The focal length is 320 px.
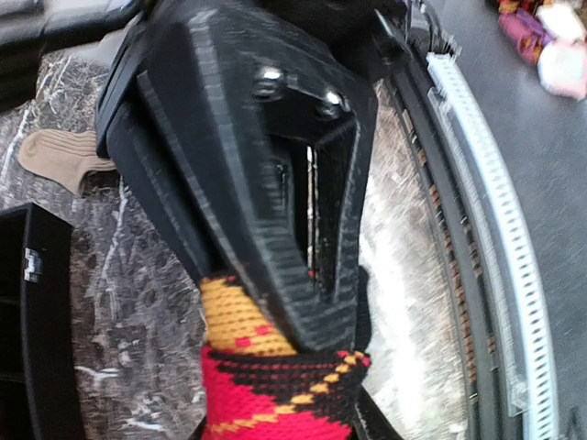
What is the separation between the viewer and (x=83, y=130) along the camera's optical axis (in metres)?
0.359

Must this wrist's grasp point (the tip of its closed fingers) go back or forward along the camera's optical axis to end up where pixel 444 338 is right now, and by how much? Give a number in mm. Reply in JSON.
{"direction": "forward", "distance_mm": 176}

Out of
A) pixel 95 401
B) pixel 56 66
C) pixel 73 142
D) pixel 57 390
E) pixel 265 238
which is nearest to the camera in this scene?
pixel 265 238

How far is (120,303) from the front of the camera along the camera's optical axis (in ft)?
0.936

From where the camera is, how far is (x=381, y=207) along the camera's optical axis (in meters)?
0.314

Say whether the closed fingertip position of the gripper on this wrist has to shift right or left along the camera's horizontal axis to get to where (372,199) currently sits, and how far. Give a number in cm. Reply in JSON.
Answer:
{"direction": "right", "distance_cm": 8.7}

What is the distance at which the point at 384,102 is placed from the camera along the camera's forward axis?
1.176ft

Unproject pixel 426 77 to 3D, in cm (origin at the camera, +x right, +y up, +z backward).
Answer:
(19.4, 19.8, -37.2)

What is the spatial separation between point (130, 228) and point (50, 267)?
3.92 inches

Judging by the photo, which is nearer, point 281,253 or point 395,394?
point 281,253

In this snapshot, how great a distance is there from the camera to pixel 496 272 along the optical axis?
284 millimetres

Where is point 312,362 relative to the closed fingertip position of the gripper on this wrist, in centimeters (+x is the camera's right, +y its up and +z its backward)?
(0.3, 2.6, 3.4)

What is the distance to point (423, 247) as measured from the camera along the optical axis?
29.9 cm

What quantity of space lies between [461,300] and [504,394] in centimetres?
12.2

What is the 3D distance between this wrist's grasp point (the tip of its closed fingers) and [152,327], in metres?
0.234

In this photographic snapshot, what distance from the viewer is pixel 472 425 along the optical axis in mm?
235

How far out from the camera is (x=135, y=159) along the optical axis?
70 millimetres

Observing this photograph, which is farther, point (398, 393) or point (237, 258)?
point (398, 393)

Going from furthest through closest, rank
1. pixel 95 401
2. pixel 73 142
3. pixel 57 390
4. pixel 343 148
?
pixel 73 142, pixel 95 401, pixel 57 390, pixel 343 148

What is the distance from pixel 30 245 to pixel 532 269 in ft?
1.739

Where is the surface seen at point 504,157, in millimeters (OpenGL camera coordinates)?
(279, 82, -328)

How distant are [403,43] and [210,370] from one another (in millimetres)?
99

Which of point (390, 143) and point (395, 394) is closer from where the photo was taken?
point (395, 394)

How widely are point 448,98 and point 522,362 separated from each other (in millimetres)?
335

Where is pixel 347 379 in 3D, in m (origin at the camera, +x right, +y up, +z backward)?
(0.013, -0.034, -0.060)

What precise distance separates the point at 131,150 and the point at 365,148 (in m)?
0.063

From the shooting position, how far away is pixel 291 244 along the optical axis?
65mm
